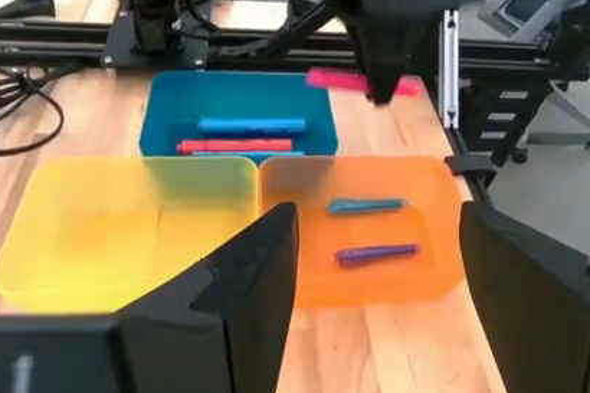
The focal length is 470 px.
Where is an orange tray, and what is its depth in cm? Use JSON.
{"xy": [305, 182], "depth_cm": 46.0}
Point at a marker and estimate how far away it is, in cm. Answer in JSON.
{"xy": [274, 125], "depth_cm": 52.9}
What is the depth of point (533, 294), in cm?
7.4
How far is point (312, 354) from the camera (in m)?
0.380
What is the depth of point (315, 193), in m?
0.473
